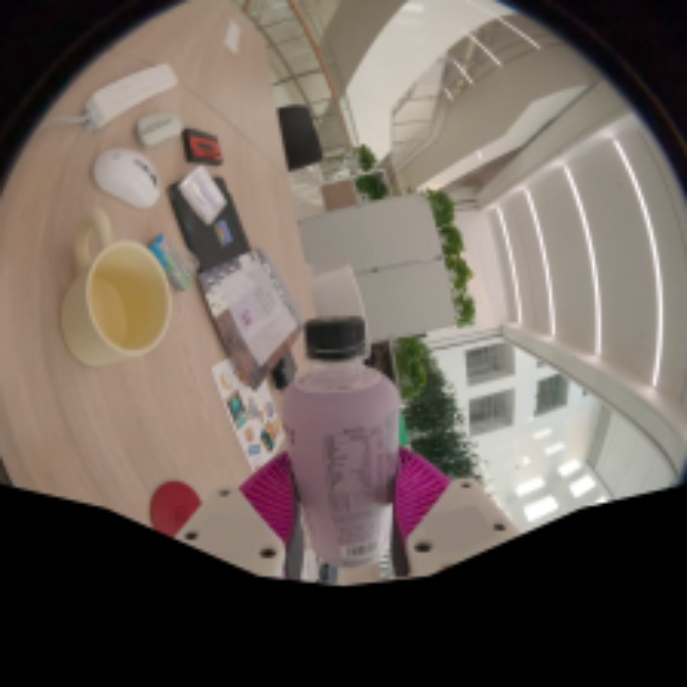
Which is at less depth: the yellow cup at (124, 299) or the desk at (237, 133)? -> Looks like the yellow cup.
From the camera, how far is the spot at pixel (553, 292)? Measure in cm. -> Around 473.0 cm.
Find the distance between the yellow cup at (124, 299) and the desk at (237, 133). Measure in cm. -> ~60.8 cm
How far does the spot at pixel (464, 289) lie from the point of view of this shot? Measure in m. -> 2.913 m from the camera.
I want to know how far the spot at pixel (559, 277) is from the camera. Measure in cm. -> Estimated at 440.1 cm.
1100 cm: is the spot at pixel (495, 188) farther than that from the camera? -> No.
